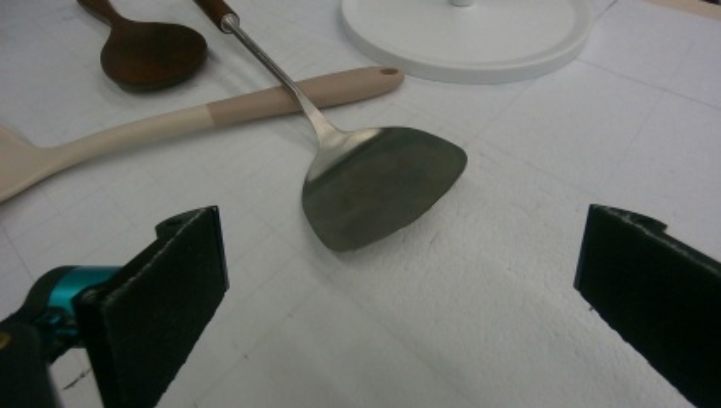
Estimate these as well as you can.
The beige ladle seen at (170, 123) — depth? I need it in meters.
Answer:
0.220m
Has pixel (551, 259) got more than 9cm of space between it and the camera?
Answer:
yes
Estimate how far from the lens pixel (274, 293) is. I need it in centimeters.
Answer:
16.9cm
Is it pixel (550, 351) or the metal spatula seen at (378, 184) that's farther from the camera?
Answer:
the metal spatula seen at (378, 184)
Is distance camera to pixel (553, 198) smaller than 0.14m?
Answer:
no
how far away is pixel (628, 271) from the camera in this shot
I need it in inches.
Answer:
3.1in
